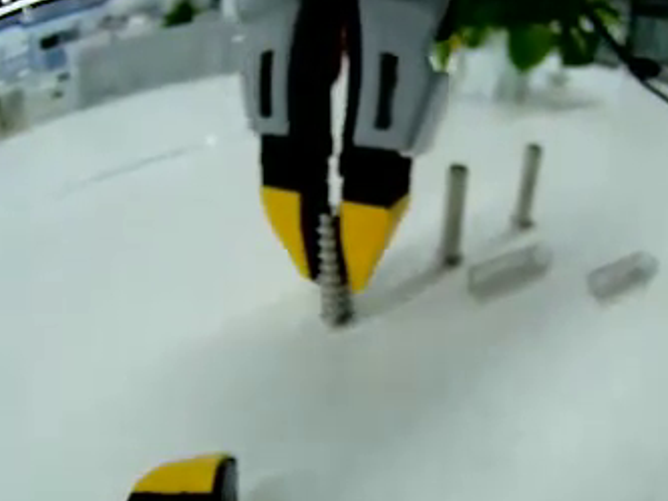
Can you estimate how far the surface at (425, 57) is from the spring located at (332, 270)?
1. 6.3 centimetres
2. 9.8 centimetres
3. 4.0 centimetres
2. 9.8 centimetres
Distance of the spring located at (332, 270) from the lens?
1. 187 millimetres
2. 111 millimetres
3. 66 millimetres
1. 187 millimetres
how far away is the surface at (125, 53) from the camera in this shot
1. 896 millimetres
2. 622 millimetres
1. 896 millimetres
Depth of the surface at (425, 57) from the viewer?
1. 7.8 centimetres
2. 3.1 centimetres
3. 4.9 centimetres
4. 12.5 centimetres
4. 12.5 centimetres
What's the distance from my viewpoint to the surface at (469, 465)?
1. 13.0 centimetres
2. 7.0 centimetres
1. 13.0 centimetres
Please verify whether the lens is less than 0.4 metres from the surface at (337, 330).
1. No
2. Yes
2. Yes
